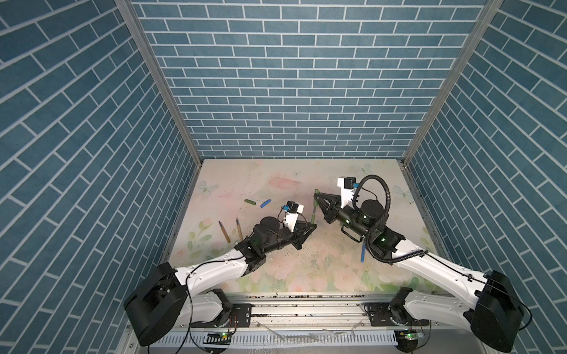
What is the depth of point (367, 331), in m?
0.729
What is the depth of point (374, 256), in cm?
58.8
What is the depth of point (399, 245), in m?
0.558
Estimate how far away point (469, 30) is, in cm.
78.4
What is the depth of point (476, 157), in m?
0.795
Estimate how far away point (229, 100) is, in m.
0.986
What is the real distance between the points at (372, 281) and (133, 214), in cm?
90.5
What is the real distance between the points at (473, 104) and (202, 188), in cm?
122.4
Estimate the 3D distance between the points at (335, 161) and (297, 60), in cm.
57.1
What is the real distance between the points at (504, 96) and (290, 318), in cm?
101.1
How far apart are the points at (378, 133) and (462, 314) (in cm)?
84.6
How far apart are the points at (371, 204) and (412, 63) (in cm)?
66.1
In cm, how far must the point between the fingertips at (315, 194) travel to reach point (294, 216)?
10.4
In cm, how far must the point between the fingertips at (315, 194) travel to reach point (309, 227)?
11.1
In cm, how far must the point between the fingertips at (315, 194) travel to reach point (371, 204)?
19.9
